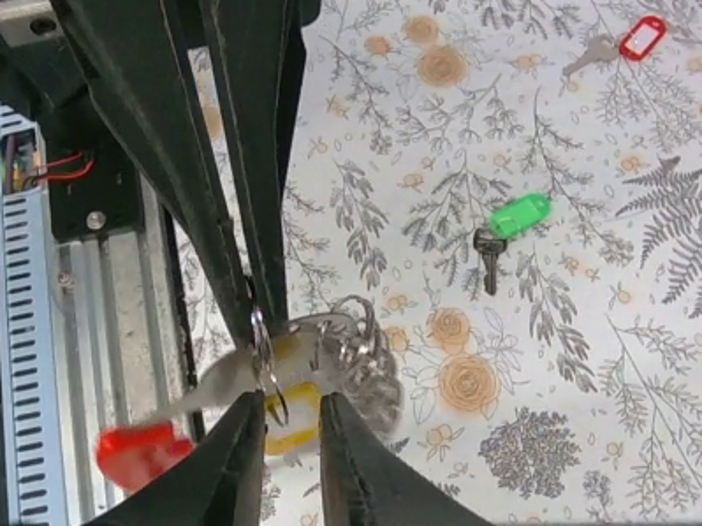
Estimate the distance between the camera and point x=453, y=20. Measure in millimeters. -> Roughly 592 mm.
Which one is more in the foreground, point x=662, y=370 or point x=379, y=23? -> Point x=662, y=370.
am i right that point x=701, y=319 is further from camera than point x=560, y=83
Answer yes or no. -> No.
